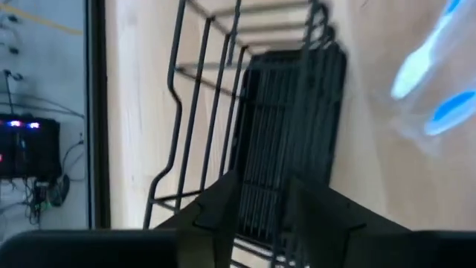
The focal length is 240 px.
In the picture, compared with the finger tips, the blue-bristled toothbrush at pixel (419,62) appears higher.
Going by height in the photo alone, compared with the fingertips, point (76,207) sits lower.
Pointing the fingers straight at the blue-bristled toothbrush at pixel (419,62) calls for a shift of 10.7 cm to the right and 4.8 cm up.
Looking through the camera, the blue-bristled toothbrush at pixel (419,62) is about 15.6 cm away.
